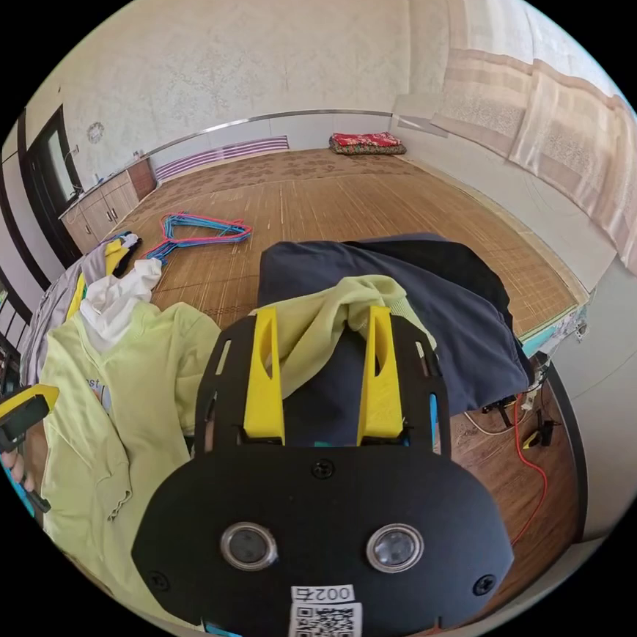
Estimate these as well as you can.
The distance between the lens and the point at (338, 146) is 1479 mm.
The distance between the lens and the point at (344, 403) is 180 mm.
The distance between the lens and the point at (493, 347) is 223 mm.
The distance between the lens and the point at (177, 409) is 277 mm.
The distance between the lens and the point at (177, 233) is 725 mm.
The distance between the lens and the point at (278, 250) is 366 mm.
